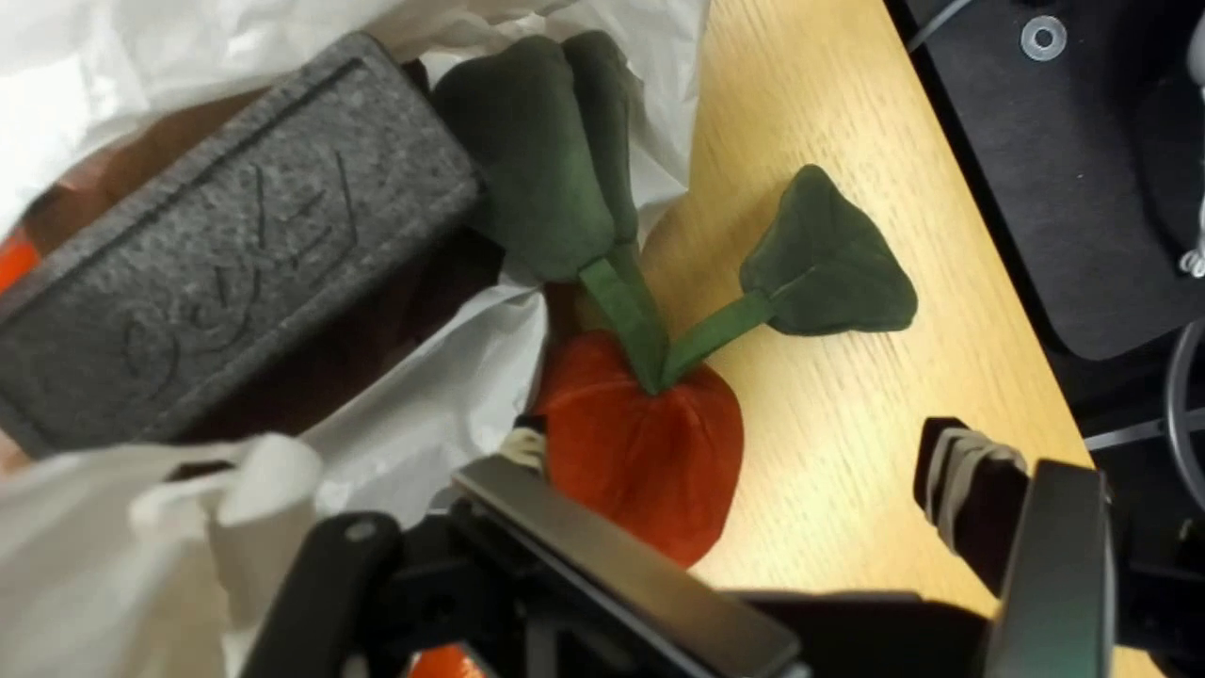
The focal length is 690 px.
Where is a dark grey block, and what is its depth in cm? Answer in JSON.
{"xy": [236, 246], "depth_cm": 16.7}
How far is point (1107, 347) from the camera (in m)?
0.294
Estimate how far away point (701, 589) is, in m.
0.084
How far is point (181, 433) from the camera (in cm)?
17.2
